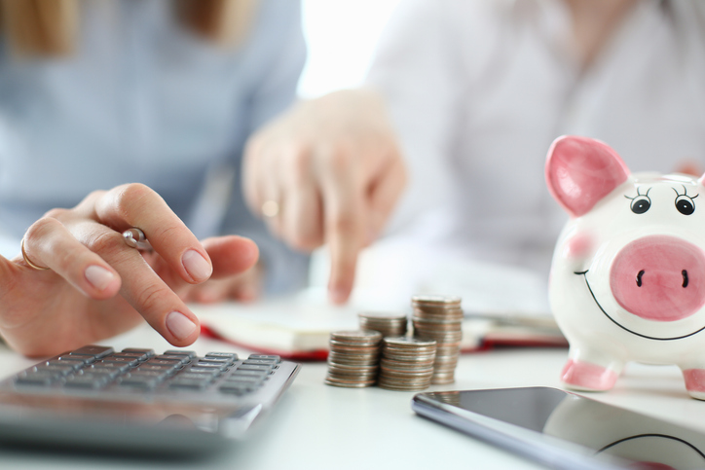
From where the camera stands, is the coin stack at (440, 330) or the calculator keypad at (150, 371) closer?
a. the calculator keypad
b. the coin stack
a.
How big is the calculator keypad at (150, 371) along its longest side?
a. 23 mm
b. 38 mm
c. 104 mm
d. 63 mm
c.
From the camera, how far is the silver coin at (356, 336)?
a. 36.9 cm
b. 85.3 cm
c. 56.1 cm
a.
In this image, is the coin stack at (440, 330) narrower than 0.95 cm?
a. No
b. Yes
a.
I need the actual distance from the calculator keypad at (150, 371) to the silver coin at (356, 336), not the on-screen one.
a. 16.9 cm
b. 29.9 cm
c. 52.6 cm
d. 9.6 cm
d.
